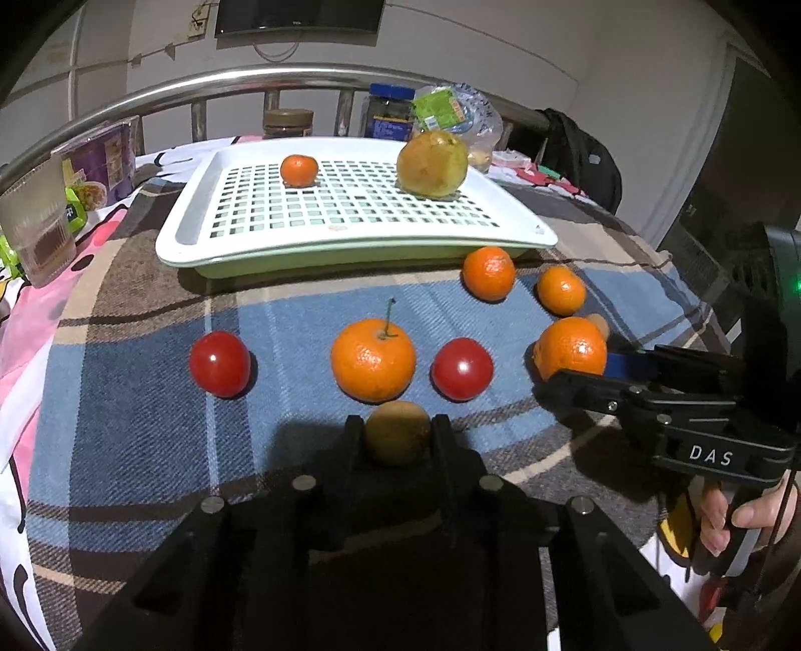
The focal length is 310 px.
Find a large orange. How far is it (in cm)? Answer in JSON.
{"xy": [571, 348], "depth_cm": 14.4}
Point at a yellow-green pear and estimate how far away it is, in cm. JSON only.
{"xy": [433, 163], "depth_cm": 24.8}
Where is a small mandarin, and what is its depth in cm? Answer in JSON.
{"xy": [299, 171], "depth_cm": 24.0}
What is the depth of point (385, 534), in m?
0.106
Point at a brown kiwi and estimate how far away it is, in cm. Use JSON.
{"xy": [398, 438], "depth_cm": 11.0}
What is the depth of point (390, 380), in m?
0.130
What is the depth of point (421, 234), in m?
0.182
